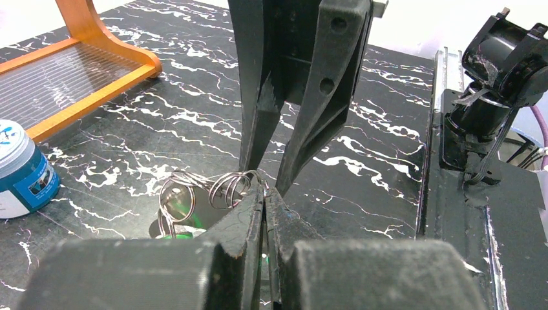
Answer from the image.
(1) Given the point at (44, 241) and the point at (450, 82), return the one farther from the camera.
A. the point at (44, 241)
B. the point at (450, 82)
Solution: B
(2) depth check: the point at (278, 57) beyond the point at (147, 35)?
A. Yes
B. No
Solution: B
(3) Could you check if the point at (61, 30) is closer to the camera than 900mm?
A. No
B. Yes
Solution: B
(4) Okay, how far behind the point at (30, 272) does the point at (417, 84) sit?
A. 413mm
B. 264mm
Solution: B
(5) Could you tell me how far apart the point at (278, 57) and the point at (30, 272) really are?
A. 124mm
B. 1191mm
C. 264mm
D. 561mm
Solution: C
(6) Distance, the point at (44, 241) to the point at (147, 35)?
A. 444mm
B. 242mm
Solution: A
